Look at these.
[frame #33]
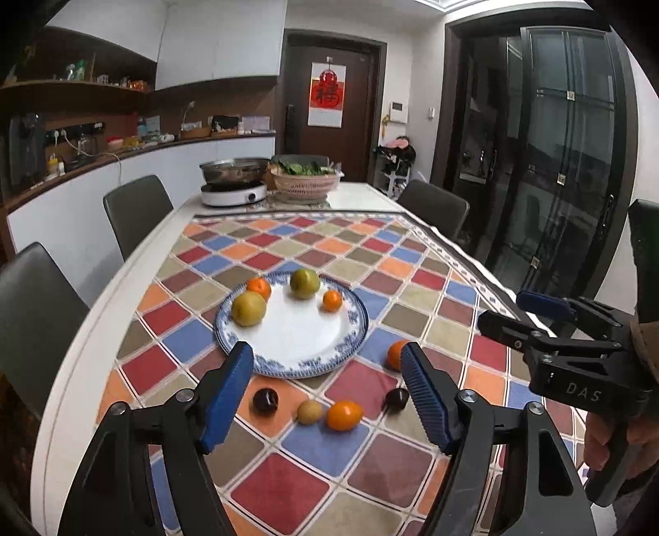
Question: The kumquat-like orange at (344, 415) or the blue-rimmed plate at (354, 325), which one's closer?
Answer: the kumquat-like orange

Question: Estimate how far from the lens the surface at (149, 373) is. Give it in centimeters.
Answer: 24.9 cm

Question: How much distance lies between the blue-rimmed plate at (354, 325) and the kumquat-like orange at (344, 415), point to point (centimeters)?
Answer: 14.9 cm

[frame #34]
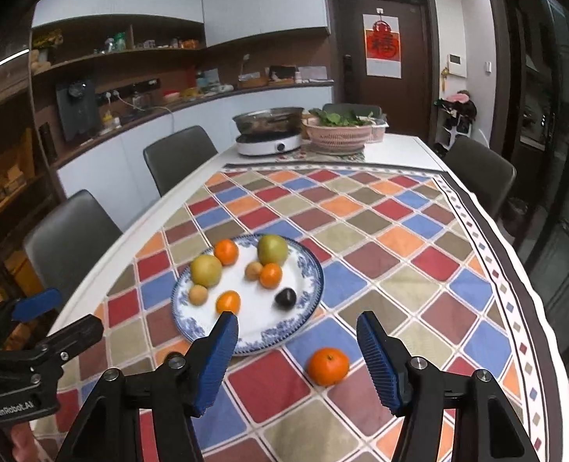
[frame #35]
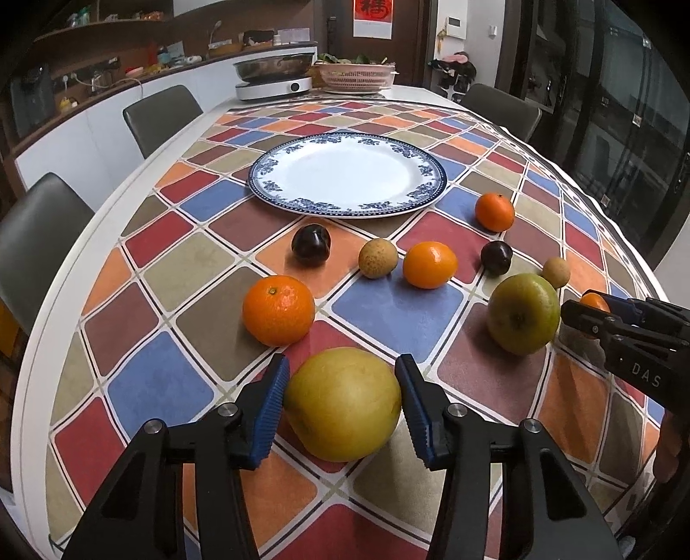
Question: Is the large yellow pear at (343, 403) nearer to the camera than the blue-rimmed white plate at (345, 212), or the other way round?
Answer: the large yellow pear

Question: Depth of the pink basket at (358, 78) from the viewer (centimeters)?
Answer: 57.4 cm

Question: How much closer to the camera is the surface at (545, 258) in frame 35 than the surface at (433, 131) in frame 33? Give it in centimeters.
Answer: 148.2 cm

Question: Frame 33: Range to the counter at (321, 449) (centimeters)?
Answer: 20.7 cm

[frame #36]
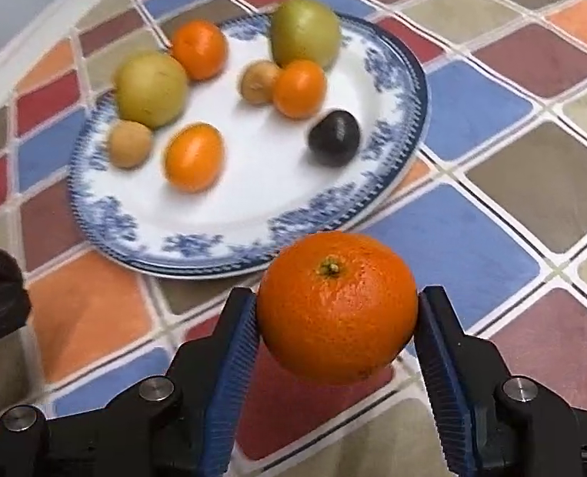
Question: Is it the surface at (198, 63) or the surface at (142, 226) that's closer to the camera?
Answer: the surface at (142, 226)

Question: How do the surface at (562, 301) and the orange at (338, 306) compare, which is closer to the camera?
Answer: the orange at (338, 306)

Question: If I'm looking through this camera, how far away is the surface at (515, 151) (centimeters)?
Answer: 21.9 cm

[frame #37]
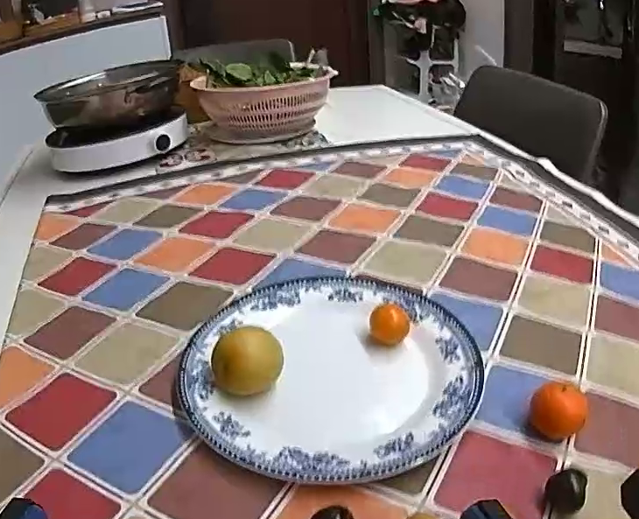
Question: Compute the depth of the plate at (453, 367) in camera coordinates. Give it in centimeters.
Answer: 37.2 cm

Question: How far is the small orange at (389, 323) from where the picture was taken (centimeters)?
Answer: 39.7 cm

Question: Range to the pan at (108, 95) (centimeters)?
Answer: 76.6 cm

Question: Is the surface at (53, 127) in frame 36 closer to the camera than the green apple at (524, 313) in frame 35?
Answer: no

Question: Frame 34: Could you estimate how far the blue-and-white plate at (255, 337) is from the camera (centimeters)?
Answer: 25.3 cm

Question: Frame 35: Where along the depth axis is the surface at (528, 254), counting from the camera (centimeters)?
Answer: 20.1 cm

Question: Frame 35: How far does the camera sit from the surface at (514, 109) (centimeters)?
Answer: 53.4 cm

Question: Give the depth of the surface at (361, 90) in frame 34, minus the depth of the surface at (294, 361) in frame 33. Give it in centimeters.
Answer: 163.2 cm

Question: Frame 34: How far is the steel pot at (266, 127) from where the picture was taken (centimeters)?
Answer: 74.8 cm

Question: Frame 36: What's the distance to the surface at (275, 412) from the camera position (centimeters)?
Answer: 17.6 cm

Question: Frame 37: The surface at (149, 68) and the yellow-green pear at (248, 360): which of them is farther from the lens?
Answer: the surface at (149, 68)

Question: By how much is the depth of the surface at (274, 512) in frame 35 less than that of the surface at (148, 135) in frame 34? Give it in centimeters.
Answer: 100.0 cm

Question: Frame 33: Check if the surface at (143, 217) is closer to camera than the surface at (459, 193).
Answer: yes

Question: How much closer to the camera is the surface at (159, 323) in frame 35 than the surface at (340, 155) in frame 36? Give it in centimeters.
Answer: 7.0 cm

